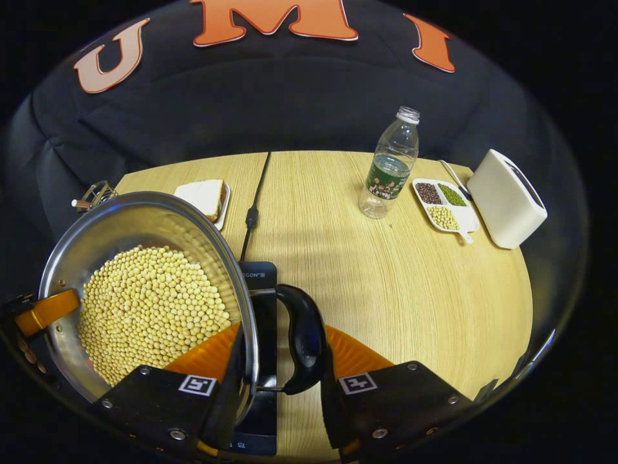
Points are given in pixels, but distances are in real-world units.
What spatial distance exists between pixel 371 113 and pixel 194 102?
17.80 inches

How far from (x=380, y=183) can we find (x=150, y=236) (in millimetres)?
318

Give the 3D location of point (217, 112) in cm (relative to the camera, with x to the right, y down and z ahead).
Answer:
(-21.1, -34.3, 39.8)

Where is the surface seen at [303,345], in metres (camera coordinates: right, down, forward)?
(0.000, 0.073, 0.102)

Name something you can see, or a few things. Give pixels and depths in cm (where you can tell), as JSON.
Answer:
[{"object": "wooden table", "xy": [396, 290], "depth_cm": 29.2}, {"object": "black induction cooktop", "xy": [261, 280], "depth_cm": 24.8}, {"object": "black cable", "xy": [253, 210]}, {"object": "steel pot", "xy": [119, 225], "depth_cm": 15.0}, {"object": "white box", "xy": [505, 196]}, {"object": "water bottle", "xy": [389, 170]}]

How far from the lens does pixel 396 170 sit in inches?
10.49

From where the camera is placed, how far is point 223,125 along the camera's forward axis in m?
0.44

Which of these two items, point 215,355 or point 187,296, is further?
point 187,296

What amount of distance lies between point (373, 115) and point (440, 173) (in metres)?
0.26

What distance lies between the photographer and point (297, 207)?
379 mm

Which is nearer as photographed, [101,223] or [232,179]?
[101,223]

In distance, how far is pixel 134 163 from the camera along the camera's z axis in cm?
47.9

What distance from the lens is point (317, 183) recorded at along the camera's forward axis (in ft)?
1.38

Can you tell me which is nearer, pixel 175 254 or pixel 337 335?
pixel 337 335

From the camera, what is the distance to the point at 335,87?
380 mm

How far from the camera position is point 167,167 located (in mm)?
448

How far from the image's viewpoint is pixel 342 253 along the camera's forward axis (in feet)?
1.07

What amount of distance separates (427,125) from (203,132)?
64.9 cm
